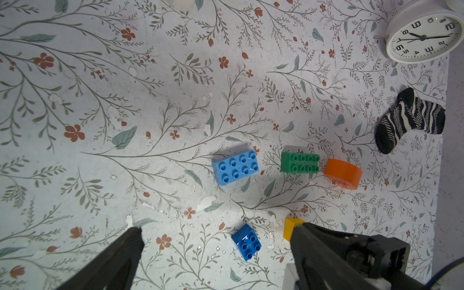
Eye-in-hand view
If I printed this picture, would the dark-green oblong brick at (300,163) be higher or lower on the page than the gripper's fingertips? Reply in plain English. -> The dark-green oblong brick at (300,163) is higher in the picture.
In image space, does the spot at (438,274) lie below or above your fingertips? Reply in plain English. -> In the picture, the spot at (438,274) is below the fingertips.
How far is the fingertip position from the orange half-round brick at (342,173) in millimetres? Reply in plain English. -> The fingertips are 295 mm from the orange half-round brick at (342,173).
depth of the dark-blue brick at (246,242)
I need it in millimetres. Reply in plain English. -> That's 234 mm.
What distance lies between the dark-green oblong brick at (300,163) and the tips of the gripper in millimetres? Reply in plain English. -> About 215 mm straight-line.
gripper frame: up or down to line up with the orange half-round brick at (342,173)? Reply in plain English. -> In the tool frame, pointing straight at the orange half-round brick at (342,173) requires the gripper to move down.
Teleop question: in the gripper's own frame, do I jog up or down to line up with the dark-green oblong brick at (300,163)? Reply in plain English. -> In gripper coordinates, the vertical direction toward the dark-green oblong brick at (300,163) is down.
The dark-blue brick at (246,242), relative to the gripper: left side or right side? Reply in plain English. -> I'd say right.
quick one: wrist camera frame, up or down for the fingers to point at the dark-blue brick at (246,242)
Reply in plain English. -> It's down.
